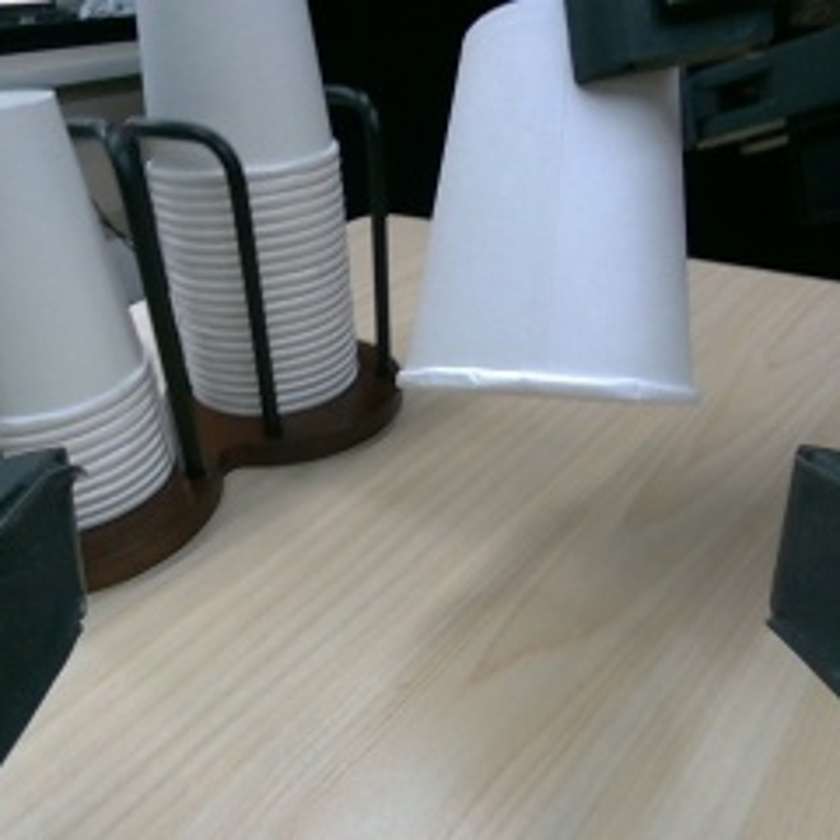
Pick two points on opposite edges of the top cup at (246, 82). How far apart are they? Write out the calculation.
Physical size ≈ 6.0 cm
Endpoints: (148, 82), (320, 82)
Size in the image = 320 - 148 = 172 px
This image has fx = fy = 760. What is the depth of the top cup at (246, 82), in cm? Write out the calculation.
Distance = focal length * physical size / size in the image = 760 * 6.0 / 172 = 26.5 cm
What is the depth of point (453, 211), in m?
0.182
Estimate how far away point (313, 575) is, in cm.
24.5
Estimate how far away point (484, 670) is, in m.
0.207
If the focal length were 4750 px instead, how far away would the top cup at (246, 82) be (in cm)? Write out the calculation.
Distance = focal length * physical size / size in the image = 4750 * 6.0 / 172 = 165.7 cm
